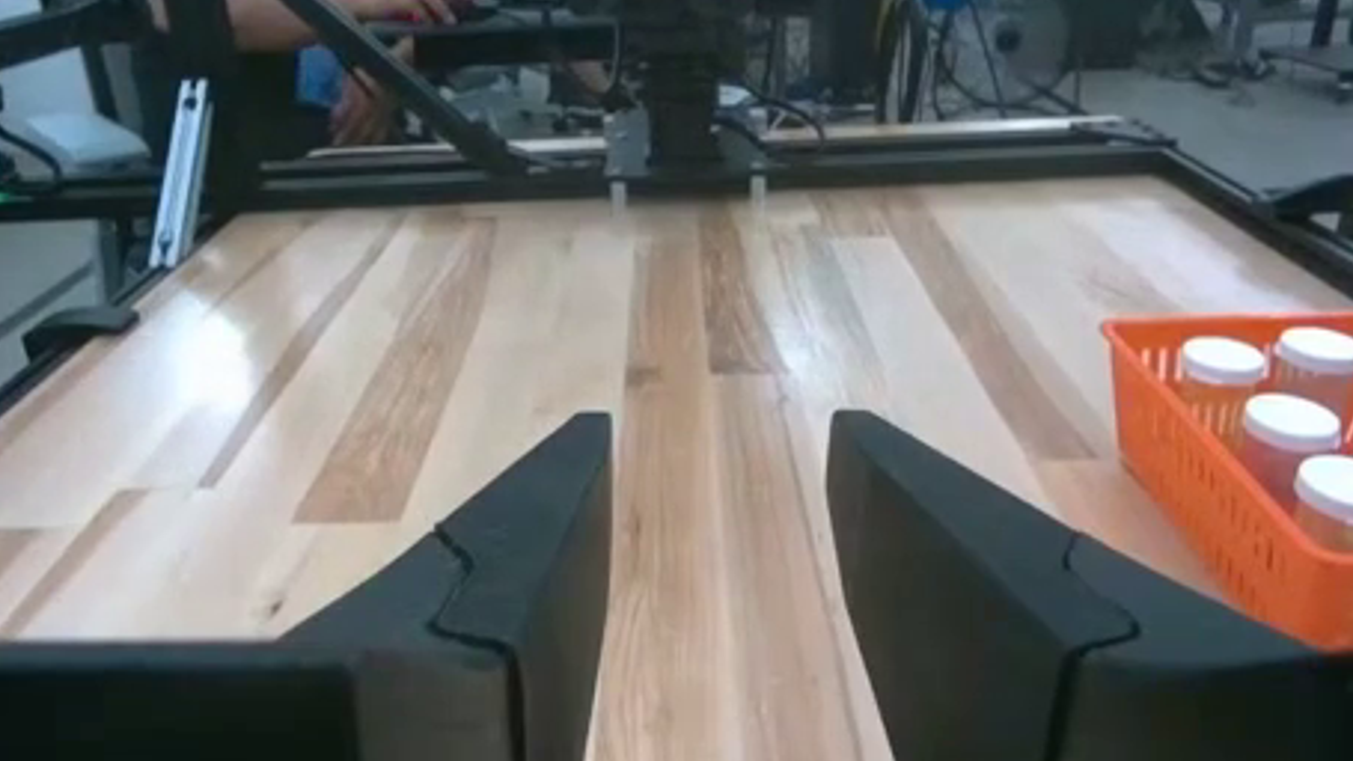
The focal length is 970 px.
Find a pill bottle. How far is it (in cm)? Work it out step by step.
Location: (1351, 497)
Opposite edges: (1351, 459), (1351, 551)
Size in the image = 551 - 459 = 92 px
Actual size ≈ 2.8 cm
Distance from the camera = focal length × actual size / size in the image = 970 × 2.8 / 92 = 29.5 cm
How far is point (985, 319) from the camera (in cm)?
53.2
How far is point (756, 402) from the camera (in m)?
0.465
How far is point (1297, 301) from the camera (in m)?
0.529
